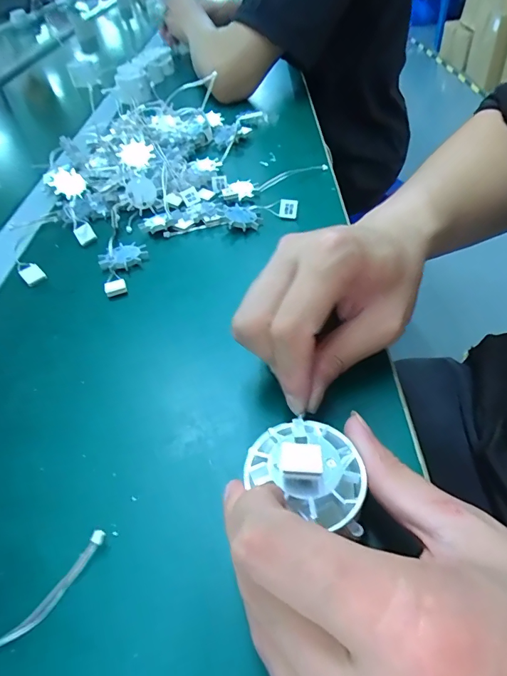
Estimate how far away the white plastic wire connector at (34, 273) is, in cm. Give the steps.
Endpoints: (22, 265), (34, 286)
Real size ≈ 2.0 cm
Size in pixels = √((34 − 22)² + (286 − 265)²) = 24 px
Focal length ≈ 410 px
Depth = focal length × real size / size in pixels = 410 × 2.0 / 24 = 34.2 cm
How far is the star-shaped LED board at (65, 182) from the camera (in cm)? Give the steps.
Endpoints: (57, 169), (81, 196)
Real size ≈ 3.8 cm
Size in pixels = √((81 − 57)² + (196 − 169)²) = 36 px
Depth = focal length × real size / size in pixels = 410 × 3.8 / 36 = 43.3 cm
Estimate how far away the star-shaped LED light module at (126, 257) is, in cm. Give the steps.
Endpoints: (98, 258), (148, 256)
Real size ≈ 4.2 cm
Size in pixels = √((148 − 98)² + (258 − 256)²) = 50 px
Depth = focal length × real size / size in pixels = 410 × 4.2 / 50 = 34.4 cm
